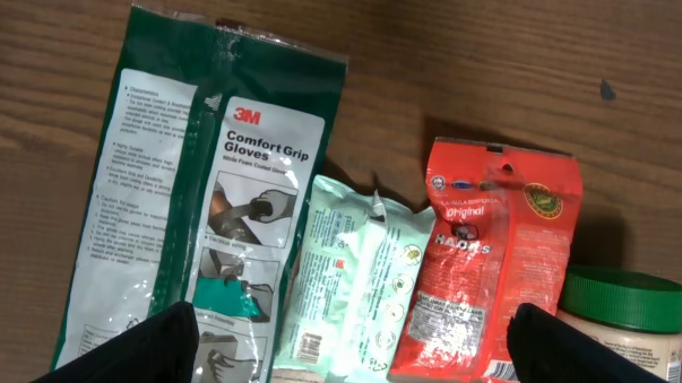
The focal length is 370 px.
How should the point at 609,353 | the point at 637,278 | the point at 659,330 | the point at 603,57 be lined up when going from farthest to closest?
the point at 603,57 > the point at 637,278 > the point at 659,330 > the point at 609,353

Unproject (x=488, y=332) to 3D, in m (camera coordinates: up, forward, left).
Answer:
(-0.087, 0.222, -0.090)

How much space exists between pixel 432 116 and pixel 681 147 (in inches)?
7.54

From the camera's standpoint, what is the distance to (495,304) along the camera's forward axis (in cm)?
22.0

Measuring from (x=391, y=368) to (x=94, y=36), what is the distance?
28.4 cm

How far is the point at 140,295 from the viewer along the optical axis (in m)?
0.23

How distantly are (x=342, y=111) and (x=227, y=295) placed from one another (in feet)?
0.45

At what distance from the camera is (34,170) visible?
233 millimetres

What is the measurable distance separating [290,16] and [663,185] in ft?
0.97

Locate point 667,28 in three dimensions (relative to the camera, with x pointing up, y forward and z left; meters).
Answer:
(0.119, 0.259, -0.238)

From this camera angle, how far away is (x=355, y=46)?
24.4cm

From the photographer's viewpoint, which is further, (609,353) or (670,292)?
(670,292)

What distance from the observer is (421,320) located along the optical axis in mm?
228

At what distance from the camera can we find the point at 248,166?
22.5 cm

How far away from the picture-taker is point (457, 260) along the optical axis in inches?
8.75

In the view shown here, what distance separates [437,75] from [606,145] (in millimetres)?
135

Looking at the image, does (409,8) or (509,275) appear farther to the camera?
(409,8)

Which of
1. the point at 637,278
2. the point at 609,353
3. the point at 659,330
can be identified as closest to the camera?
the point at 609,353

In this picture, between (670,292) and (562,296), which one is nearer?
(670,292)

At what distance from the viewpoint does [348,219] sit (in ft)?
0.73

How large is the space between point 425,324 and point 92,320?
0.21 m

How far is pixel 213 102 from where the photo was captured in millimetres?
227

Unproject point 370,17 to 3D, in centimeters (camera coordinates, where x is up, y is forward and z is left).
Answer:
(11.6, 24.4, -2.0)
